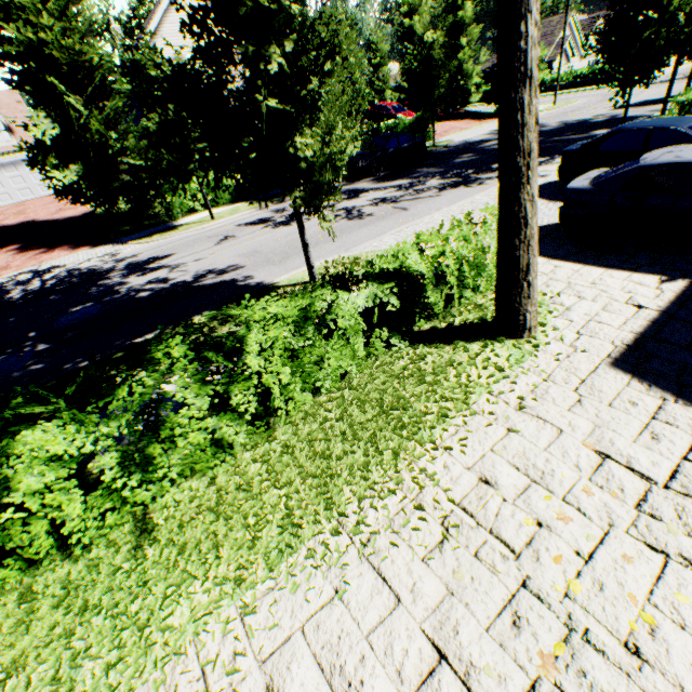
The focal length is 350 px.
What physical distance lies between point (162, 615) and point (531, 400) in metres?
4.51

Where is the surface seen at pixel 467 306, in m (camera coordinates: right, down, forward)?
(2.24, -0.73, 6.37)

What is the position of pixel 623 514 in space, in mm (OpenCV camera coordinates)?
(2497, 1514, 3115)

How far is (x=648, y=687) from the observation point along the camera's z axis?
7.41 feet

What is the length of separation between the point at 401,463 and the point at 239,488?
1910 millimetres

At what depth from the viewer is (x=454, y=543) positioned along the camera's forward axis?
125 inches

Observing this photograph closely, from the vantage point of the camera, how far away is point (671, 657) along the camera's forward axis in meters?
2.35

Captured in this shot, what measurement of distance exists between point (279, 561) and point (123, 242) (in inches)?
663

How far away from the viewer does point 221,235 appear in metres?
14.0

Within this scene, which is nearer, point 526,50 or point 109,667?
point 109,667

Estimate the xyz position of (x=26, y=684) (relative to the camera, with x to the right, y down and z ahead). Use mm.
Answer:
(-2599, 2757, 2814)

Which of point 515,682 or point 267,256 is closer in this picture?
point 515,682

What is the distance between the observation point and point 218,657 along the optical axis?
278cm

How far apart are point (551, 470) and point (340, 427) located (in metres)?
2.39

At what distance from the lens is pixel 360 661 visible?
2613mm

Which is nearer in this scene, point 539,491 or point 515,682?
point 515,682

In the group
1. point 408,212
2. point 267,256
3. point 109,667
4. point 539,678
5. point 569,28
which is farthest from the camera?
point 569,28

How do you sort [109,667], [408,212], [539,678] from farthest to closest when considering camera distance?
1. [408,212]
2. [109,667]
3. [539,678]

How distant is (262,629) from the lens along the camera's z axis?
9.46ft

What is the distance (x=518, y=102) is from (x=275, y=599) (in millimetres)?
5589

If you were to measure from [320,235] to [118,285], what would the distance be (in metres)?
6.63

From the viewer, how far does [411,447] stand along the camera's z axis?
4082mm

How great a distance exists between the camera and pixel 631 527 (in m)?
3.02
